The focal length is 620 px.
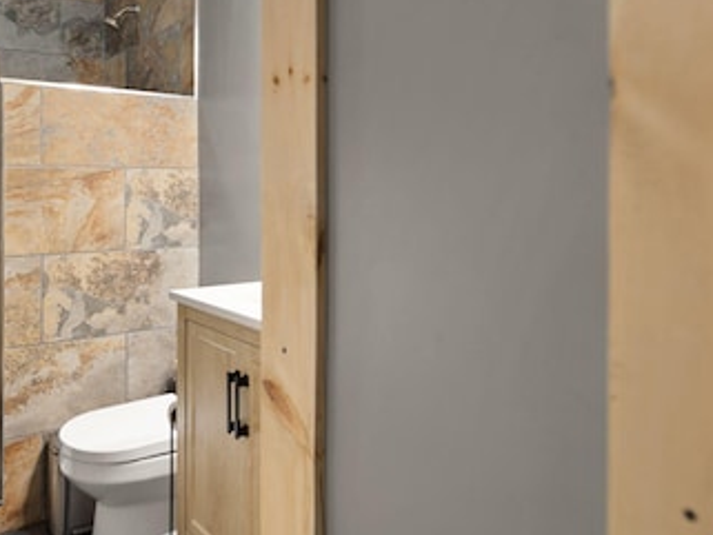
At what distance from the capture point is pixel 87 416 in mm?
2070

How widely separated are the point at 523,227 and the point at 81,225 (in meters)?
1.99

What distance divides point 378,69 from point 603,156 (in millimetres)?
310

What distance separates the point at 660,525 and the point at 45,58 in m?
3.28

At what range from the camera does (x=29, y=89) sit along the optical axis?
2027 millimetres

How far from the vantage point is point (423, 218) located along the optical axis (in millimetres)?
743

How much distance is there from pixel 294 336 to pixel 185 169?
1.76 meters

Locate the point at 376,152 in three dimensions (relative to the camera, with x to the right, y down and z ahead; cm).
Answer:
(2, -15, 79)

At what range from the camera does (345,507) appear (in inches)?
34.9

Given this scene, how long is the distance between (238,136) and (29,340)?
1.08 m

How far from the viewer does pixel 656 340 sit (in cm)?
51

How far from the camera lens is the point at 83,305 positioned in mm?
2264

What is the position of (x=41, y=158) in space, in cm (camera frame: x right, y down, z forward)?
(-117, -40, 209)

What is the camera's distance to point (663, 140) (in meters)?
0.49

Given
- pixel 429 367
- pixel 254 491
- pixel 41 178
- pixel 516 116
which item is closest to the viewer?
pixel 516 116

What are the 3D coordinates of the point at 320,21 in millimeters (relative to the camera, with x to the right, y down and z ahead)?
(-52, -342, 824)

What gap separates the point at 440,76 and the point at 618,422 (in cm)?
39

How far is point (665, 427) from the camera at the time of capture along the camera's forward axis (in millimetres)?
512

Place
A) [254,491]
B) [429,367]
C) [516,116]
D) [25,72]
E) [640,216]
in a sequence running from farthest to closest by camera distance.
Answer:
1. [25,72]
2. [254,491]
3. [429,367]
4. [516,116]
5. [640,216]

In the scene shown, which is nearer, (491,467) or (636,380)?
(636,380)

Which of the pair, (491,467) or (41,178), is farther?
(41,178)

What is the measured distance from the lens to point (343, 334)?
2.84 ft

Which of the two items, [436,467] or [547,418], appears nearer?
[547,418]
